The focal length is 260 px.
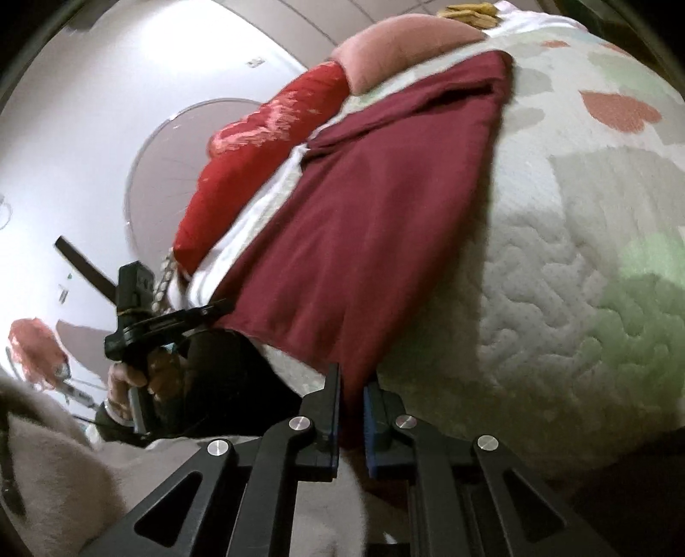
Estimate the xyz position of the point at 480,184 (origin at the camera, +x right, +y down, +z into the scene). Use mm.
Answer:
(96, -84, 155)

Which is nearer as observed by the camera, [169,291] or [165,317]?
[165,317]

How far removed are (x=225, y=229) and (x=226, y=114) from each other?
141.3 cm

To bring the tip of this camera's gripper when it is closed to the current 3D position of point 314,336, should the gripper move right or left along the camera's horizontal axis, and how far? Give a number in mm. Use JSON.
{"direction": "left", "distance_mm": 23}

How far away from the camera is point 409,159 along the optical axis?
19.8cm

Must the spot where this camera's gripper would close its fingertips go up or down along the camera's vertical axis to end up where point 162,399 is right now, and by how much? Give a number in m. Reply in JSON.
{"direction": "down", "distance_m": 0.085}

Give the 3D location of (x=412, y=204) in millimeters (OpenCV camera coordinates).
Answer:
(46, -68, 168)

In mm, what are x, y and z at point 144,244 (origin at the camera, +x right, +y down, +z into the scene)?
(-1124, -334, 1149)

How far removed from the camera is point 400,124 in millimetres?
271

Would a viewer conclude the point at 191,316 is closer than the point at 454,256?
No

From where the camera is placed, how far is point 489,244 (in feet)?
0.450

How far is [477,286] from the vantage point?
137mm

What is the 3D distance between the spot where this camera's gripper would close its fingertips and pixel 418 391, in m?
0.055

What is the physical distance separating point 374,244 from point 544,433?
0.508 feet

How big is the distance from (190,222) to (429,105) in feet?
2.015

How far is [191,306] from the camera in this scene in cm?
61.1

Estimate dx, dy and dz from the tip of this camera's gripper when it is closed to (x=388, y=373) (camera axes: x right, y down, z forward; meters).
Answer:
(0.029, 0.010, 0.042)

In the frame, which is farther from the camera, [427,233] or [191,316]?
[191,316]

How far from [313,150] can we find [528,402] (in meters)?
0.476

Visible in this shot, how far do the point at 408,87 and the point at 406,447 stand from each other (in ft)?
1.531

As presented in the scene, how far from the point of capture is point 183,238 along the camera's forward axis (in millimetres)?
587

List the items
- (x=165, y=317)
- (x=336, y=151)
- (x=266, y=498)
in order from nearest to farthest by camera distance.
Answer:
(x=266, y=498) < (x=165, y=317) < (x=336, y=151)

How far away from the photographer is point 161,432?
245 mm

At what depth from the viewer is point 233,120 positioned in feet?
4.549

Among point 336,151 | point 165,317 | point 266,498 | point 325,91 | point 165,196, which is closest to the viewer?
point 266,498

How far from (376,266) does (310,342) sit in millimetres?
72

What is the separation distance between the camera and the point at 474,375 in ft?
0.425
